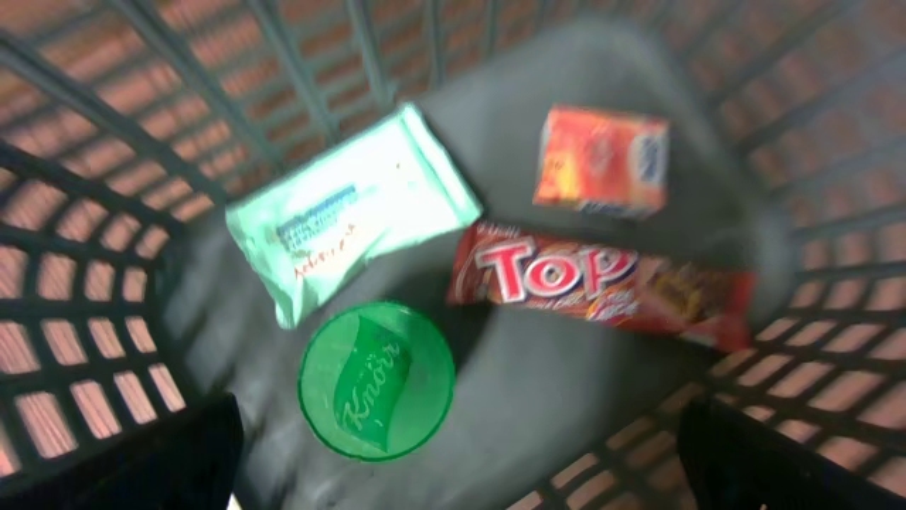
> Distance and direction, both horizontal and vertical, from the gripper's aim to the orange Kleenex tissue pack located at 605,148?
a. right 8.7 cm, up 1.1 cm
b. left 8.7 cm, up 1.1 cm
a
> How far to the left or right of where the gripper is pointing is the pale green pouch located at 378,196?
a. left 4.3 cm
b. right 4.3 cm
a
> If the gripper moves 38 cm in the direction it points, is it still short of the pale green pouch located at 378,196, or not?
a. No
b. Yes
a
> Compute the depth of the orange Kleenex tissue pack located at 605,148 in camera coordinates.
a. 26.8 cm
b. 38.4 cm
a
